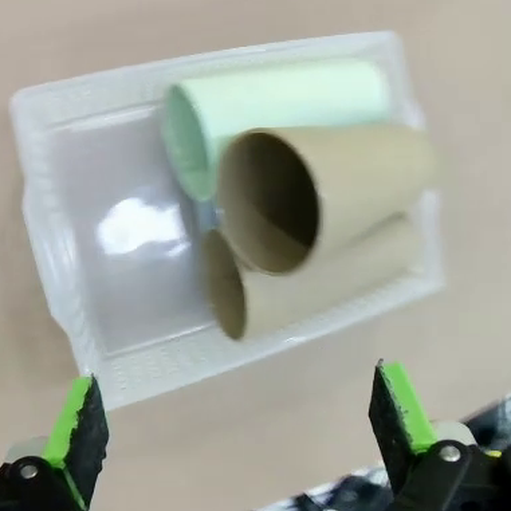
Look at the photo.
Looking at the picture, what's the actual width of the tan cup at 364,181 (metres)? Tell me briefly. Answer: About 0.08 m across.
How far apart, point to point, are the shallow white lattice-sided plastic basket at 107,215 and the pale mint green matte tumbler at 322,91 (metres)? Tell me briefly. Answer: Best guess: 0.19 m.
